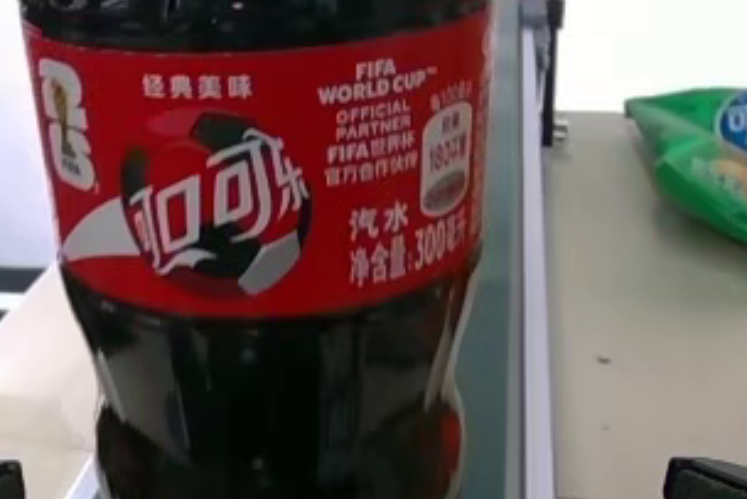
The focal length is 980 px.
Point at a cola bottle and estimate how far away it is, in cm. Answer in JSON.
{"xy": [320, 102], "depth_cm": 10.9}
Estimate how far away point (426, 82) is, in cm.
11.3
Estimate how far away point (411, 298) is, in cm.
12.7
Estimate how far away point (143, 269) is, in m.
0.121
